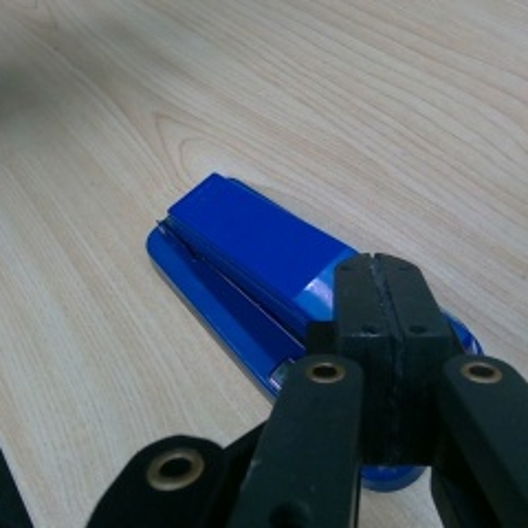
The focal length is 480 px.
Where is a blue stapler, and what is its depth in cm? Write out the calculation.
Location: (243, 258)
Opposite edges: (207, 322), (288, 212)
Size in pixels = √((288 − 207)² + (322 − 212)²) = 137 px
Physical size ≈ 4.9 cm
Distance = focal length × physical size ÷ size in pixels = 480 × 4.9 ÷ 137 = 17.2 cm
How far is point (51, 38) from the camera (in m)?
0.312
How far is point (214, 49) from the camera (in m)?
0.277
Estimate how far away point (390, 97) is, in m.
0.232
